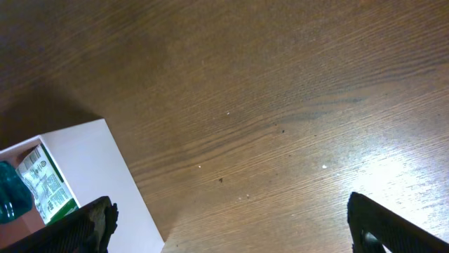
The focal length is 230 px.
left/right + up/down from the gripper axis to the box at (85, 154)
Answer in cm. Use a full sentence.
In gripper coordinates, pointing the fingers straight at the box at (85, 154) calls for a shift of 14.2 cm left and 5.2 cm down.

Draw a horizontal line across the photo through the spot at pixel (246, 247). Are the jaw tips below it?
No.

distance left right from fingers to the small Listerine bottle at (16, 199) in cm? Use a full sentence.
Lining my fingers up with the small Listerine bottle at (16, 199) takes a sideways move of 27.2 cm left.

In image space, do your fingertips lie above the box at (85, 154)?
No.

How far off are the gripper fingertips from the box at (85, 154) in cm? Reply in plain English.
Straight-line range from the fingertips to the box at (85, 154): 19.8 cm.

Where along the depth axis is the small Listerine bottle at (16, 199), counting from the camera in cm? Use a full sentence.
The small Listerine bottle at (16, 199) lies at roughly 29.6 cm from the camera.

